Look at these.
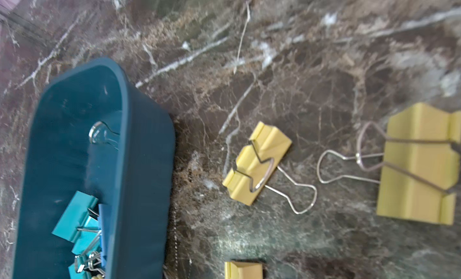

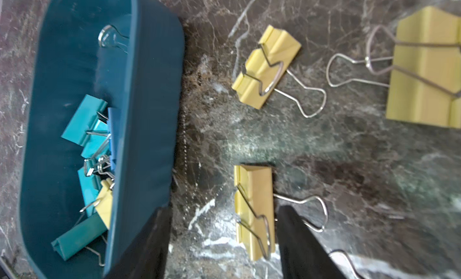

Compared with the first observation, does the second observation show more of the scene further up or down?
Down

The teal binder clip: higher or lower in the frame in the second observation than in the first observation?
Higher

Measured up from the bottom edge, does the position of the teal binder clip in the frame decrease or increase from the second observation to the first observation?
Decrease

